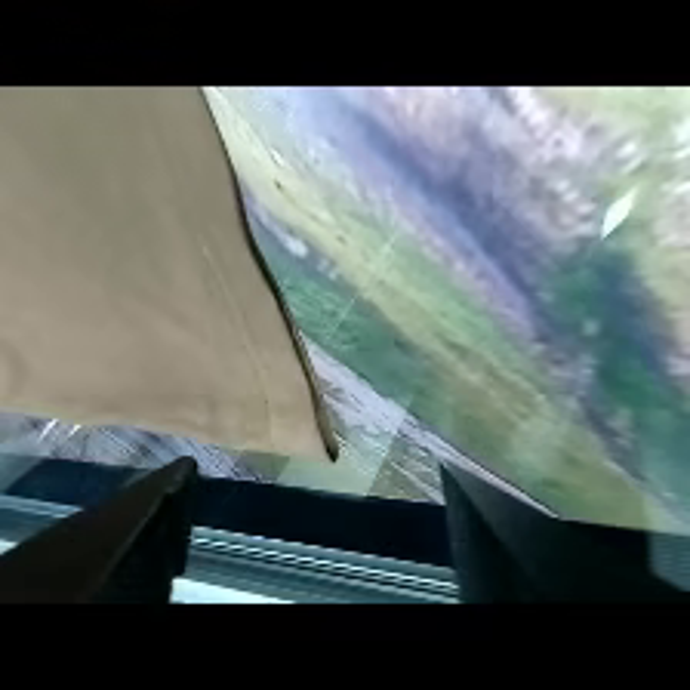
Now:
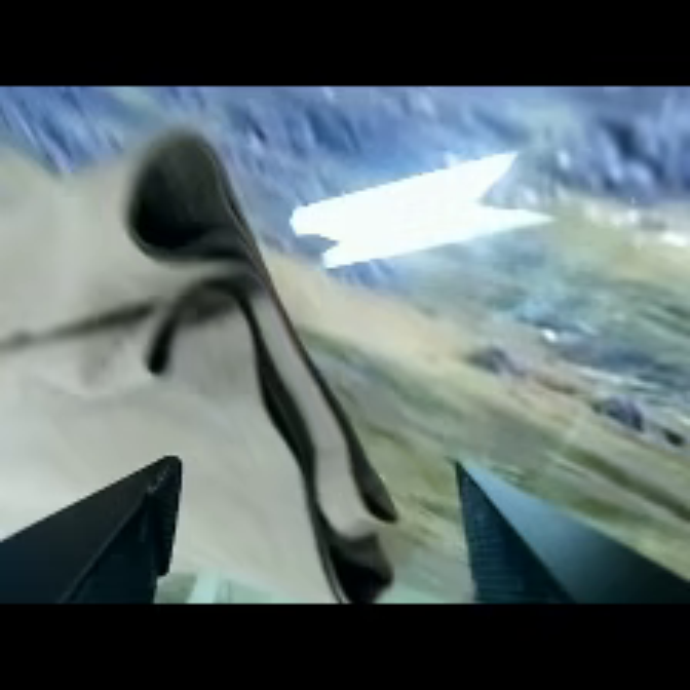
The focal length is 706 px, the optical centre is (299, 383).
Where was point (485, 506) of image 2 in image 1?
on the gripper
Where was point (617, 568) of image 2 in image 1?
on the gripper
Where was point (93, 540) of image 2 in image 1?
on the gripper
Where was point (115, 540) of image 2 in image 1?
on the gripper
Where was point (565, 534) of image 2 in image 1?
on the gripper
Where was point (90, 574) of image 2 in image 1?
on the gripper
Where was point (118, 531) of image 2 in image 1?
on the gripper
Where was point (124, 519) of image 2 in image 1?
on the gripper
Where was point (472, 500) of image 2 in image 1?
on the gripper
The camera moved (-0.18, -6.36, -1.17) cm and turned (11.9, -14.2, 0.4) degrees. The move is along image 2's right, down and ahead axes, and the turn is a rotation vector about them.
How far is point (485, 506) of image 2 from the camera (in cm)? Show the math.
In image 1: it moves with the camera, so can't triangulate
Depth by eye ≈ 14.2 cm
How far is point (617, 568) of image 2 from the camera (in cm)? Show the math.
In image 1: it moves with the camera, so can't triangulate
Depth by eye ≈ 10.3 cm
